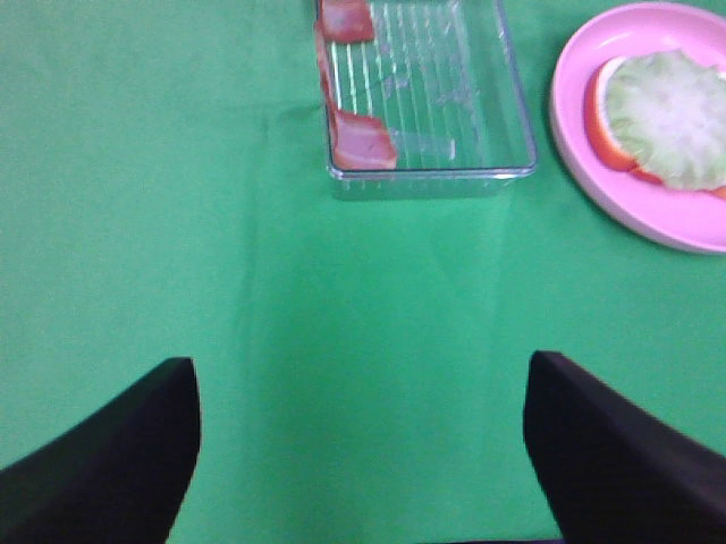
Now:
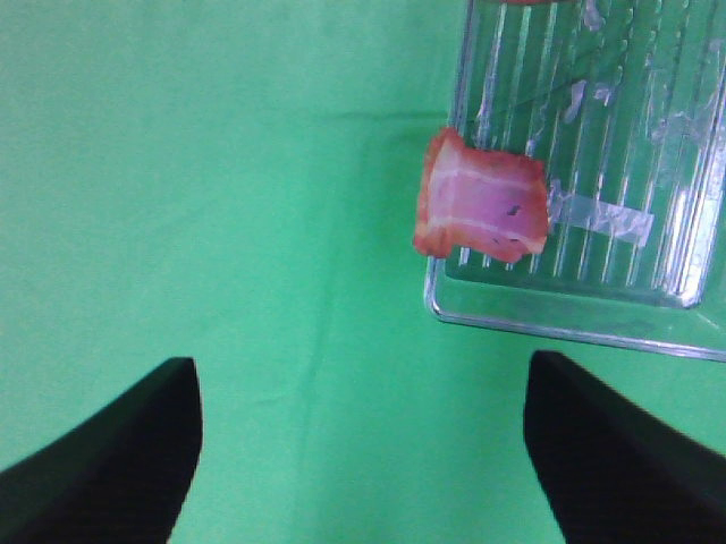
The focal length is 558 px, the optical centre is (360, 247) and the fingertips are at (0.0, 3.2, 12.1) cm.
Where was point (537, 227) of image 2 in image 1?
[388, 151]
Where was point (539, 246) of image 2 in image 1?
[393, 163]
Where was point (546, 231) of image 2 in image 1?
[395, 154]
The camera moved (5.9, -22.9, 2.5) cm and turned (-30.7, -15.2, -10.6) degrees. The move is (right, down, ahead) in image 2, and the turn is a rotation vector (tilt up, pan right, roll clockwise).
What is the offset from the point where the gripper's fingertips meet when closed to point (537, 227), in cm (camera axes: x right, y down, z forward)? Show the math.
Same point in image 1: (388, 151)
Lens distortion: small
Without the rotation = (388, 151) rotated by (30.7, 15.2, 10.6) degrees = (638, -222)
Disparity in y = -222 − 227 = -449 px
Pixels from centre = -222 − 247 = -469 px
Depth = (focal length × move down − pixels from centre × move ahead) / disparity = (558 × (-22.9) − (-469) × 2.5) / (-449) = (-12778.2 − (-1172.5)) / (-449) = -11605.7 / (-449) = 25.8 cm
Right of the camera = (x − centre x) × depth / focal length = (537 − 360) × 25.8 / 558 = 8.2 cm
Down from the camera = (y − centre y) × depth / focal length = (227 − 247) × 25.8 / 558 = -0.9 cm
From the fingertips = (right, down, depth) − fingertips = (8.2, -0.9, 25.8) − (0.0, 3.2, 12.1) = (8.2, -4.1, 13.7) cm
If I closed now, would that point be between the fingertips? no
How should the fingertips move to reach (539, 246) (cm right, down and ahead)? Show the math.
Same point in image 1: (393, 163)
Lens distortion: small
Without the rotation = (393, 163) rotated by (30.7, 15.2, 10.6) degrees = (639, -201)
Disparity in y = -201 − 246 = -447 px
Pixels from centre = -201 − 247 = -448 px
Depth = (focal length × move down − pixels from centre × move ahead) / disparity = (558 × (-22.9) − (-448) × 2.5) / (-447) = (-12778.2 − (-1120)) / (-447) = -11658.2 / (-447) = 26.1 cm
Right of the camera = (x − centre x) × depth / focal length = (539 − 360) × 26.1 / 558 = 8.4 cm
Down from the camera = (y − centre y) × depth / focal length = (246 − 247) × 26.1 / 558 = 0.0 cm
From the fingertips = (right, down, depth) − fingertips = (8.4, 0.0, 26.1) − (0.0, 3.2, 12.1) = (8.4, -3.2, 14.0) cm
If I closed now, would that point be between the fingertips? no
